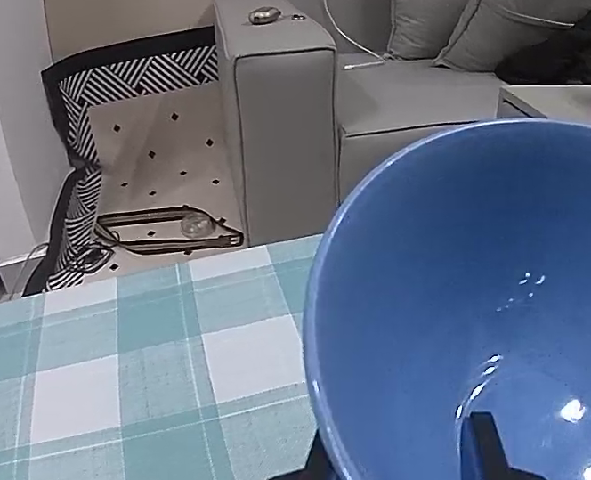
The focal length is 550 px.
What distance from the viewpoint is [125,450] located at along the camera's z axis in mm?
352

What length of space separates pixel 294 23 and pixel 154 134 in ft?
2.708

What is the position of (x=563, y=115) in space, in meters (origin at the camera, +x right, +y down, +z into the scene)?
(0.374, -0.186, 0.698)

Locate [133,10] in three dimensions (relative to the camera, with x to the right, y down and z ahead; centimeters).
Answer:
(-51.4, -68.7, 150.1)

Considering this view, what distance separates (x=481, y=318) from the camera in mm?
178

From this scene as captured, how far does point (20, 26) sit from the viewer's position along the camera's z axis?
122.7 cm

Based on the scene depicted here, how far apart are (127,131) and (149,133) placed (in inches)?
2.93

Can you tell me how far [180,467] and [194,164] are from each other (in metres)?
1.503

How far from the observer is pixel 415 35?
137.0 centimetres

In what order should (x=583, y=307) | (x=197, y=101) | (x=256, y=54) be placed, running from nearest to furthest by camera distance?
1. (x=583, y=307)
2. (x=256, y=54)
3. (x=197, y=101)

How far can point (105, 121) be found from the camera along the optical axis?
1651mm

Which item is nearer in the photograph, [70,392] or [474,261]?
[474,261]

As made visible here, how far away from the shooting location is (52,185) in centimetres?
146.3

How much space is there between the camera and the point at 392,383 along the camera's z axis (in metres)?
0.144

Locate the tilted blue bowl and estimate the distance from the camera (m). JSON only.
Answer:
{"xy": [590, 355], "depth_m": 0.177}

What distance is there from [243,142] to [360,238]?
862mm

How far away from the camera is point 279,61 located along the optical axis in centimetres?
89.6

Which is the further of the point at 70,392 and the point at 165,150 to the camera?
the point at 165,150

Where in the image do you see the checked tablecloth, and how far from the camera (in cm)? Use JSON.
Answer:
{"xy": [12, 409], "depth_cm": 38.8}
